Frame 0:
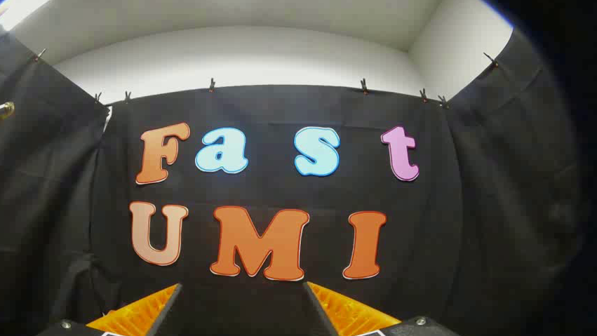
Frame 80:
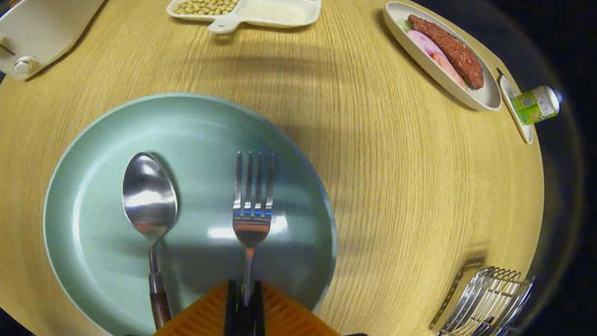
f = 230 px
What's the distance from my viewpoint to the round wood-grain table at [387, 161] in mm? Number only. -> 186
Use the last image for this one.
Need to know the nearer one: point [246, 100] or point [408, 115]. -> point [246, 100]
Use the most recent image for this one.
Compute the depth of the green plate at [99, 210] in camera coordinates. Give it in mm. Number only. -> 122
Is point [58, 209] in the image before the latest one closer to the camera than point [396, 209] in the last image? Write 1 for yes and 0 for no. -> 0
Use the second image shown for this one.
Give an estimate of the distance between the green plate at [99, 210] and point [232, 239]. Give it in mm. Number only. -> 108
